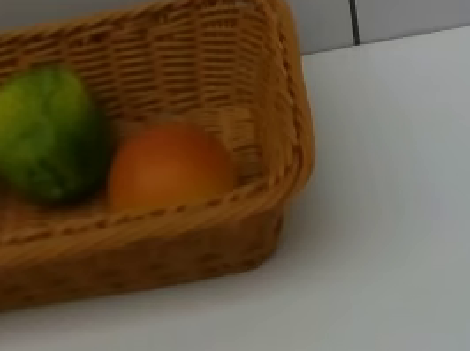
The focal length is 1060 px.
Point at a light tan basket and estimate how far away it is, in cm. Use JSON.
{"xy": [267, 113], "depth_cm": 59.3}
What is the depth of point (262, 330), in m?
0.523
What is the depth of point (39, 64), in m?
0.628
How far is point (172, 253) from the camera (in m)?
0.522
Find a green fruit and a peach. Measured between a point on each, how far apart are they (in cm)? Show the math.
Green fruit: at (45, 134), depth ≈ 55.2 cm
Peach: at (168, 170), depth ≈ 52.9 cm
Offset across the image ≈ 7.0 cm
Depth offset = 55.2 − 52.9 = 2.3 cm
Total distance = √(offset across the image² + depth offset²) = √(7.0² + 2.3²) = 7.4 cm
